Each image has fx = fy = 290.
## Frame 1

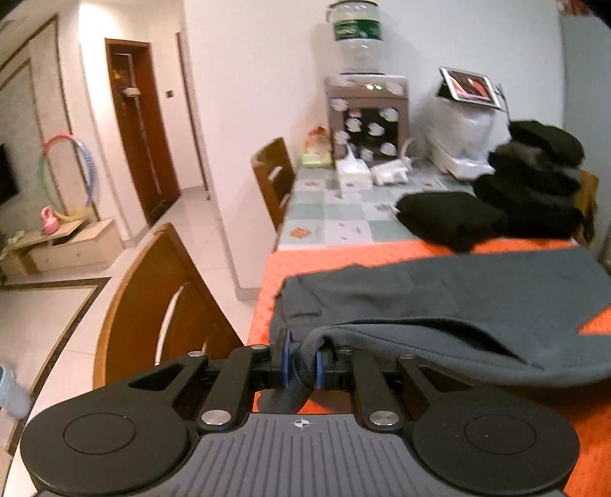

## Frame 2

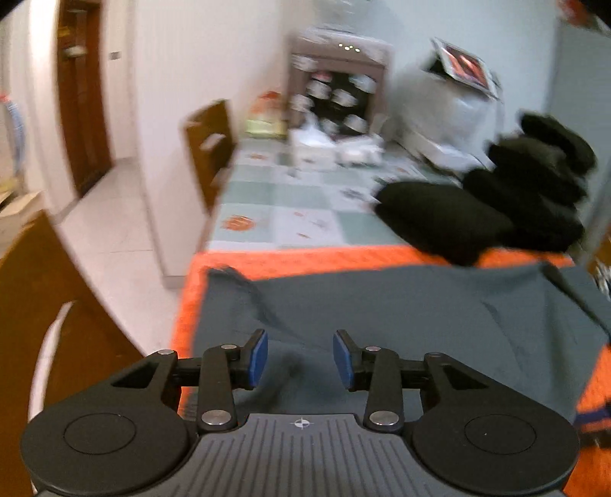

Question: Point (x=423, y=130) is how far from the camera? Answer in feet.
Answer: 2.4

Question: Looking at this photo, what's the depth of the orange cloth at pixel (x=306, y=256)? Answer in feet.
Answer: 1.3

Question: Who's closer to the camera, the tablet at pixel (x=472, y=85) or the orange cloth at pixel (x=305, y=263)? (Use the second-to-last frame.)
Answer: orange cloth

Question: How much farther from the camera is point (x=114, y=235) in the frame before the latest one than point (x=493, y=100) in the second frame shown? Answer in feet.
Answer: 5.8

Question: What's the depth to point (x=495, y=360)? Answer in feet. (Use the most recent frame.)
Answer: 0.7

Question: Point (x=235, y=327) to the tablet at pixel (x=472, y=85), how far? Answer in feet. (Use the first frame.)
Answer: 5.0

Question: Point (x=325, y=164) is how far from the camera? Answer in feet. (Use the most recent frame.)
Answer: 2.1

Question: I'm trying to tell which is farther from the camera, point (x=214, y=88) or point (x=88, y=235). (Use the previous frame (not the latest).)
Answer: point (x=88, y=235)

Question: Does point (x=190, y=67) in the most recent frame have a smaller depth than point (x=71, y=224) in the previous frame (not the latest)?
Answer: Yes.

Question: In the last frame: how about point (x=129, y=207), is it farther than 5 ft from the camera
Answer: Yes.

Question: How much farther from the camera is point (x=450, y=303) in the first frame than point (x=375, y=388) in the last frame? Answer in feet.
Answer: 1.0

